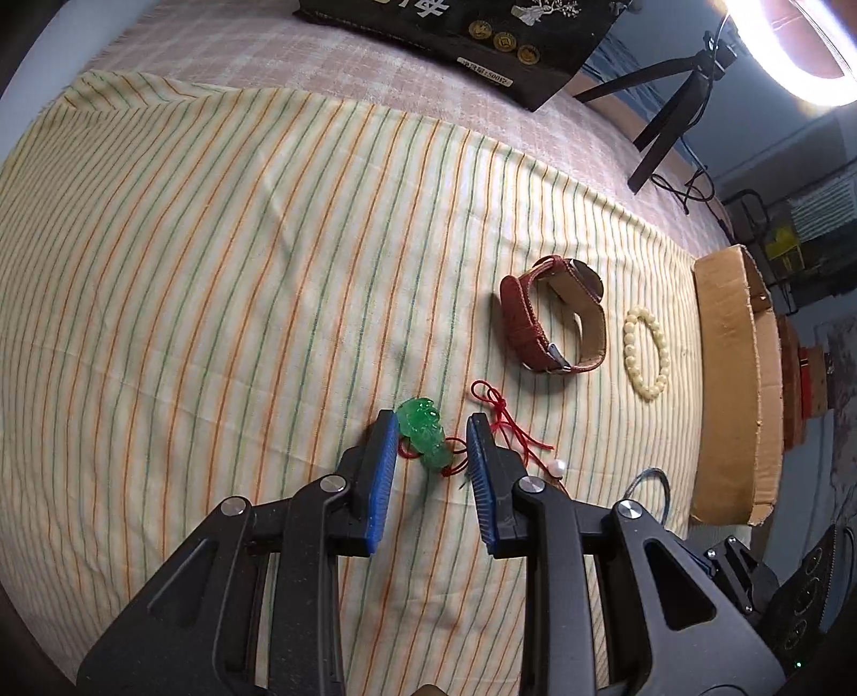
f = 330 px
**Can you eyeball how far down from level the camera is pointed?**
~66 deg

